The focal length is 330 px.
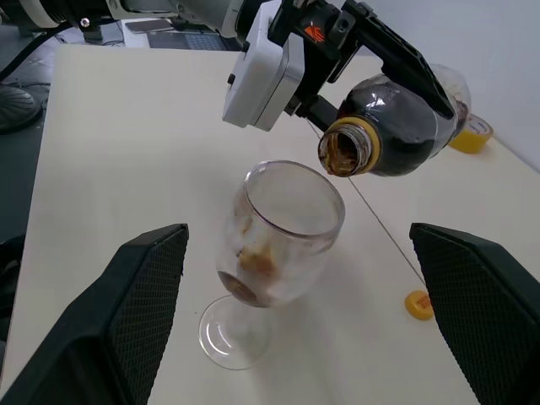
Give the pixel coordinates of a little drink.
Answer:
(252, 269)

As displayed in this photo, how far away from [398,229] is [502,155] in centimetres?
34.1

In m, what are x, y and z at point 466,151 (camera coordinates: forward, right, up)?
(0.581, 0.350, 0.088)

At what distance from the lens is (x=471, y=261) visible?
0.074m

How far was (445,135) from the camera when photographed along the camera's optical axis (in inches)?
7.45

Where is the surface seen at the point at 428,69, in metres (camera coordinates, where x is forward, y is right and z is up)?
(0.182, 0.089, 0.072)

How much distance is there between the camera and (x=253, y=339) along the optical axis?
0.970ft

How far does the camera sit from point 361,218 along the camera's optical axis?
418 millimetres

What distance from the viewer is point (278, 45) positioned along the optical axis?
0.166 metres

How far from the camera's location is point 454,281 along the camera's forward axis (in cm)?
8.0

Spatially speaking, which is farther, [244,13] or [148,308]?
[244,13]

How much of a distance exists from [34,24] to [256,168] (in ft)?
0.711

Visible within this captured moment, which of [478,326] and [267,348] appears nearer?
[478,326]

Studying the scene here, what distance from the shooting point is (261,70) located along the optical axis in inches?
6.41

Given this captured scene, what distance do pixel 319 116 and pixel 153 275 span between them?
172 mm

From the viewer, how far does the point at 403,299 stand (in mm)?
348

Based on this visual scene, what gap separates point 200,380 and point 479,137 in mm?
569

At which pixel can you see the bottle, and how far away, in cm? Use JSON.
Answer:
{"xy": [397, 126], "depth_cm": 17.8}

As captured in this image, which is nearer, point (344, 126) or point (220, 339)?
point (344, 126)
